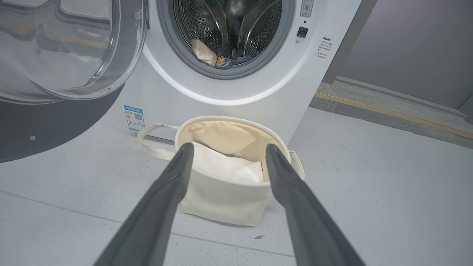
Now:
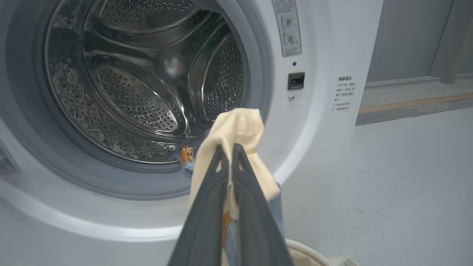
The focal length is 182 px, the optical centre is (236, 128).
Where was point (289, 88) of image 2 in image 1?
[297, 35]
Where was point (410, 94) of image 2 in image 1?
[426, 114]
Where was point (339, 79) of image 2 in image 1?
[323, 38]
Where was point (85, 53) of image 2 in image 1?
out of view
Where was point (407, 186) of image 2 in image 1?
[369, 166]
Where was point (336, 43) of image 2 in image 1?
[328, 17]
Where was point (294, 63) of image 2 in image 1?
[304, 21]
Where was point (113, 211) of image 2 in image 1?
[183, 71]
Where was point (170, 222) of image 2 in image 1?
[207, 92]
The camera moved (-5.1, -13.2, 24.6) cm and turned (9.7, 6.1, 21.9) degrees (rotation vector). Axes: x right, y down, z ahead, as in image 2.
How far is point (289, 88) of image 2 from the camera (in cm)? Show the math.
Same point in image 1: (297, 35)
Lens distortion: small
With the camera's turn undone = (297, 35) rotated by (-9.7, -6.1, -21.9) degrees = (243, 61)
Parallax in x = 243 − 289 = -46 px
Pixels from centre = 243 − 236 = 7 px
Depth = (focal length × move right − pixels from centre × move ahead) / parallax = (182 × (-5.1) − 7 × 24.6) / (-46) = (-928.2 − 172.2) / (-46) = -1100.4 / (-46) = 23.9 cm
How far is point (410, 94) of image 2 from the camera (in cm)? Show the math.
Same point in image 1: (426, 114)
Lens distortion: too large to triangulate
Depth by eye ≈ 123.1 cm
